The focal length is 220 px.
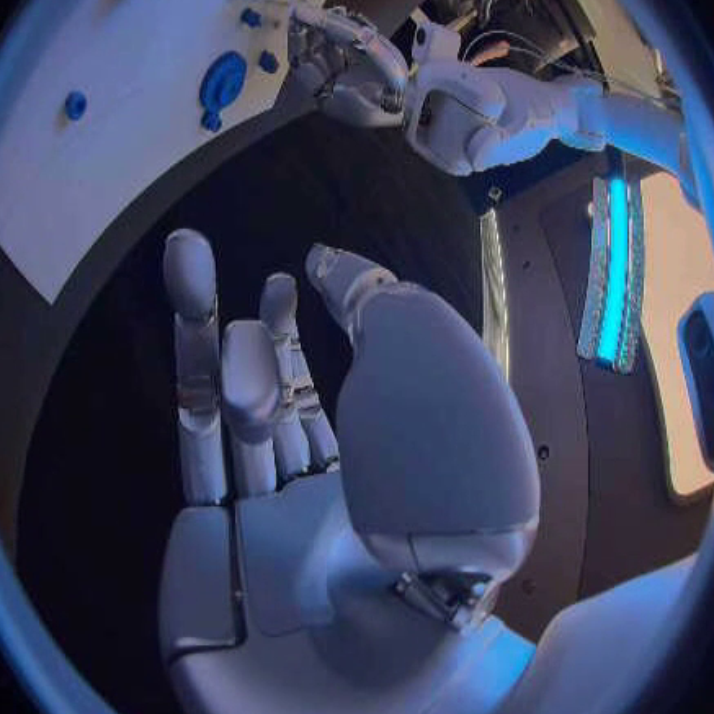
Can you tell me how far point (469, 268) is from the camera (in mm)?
1606

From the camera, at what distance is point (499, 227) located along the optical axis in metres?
1.89

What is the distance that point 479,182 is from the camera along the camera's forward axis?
1971 millimetres

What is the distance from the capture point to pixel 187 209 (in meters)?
0.26

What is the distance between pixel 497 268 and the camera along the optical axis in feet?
5.72

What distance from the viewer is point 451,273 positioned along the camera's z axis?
1355mm

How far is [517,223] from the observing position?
1.71m
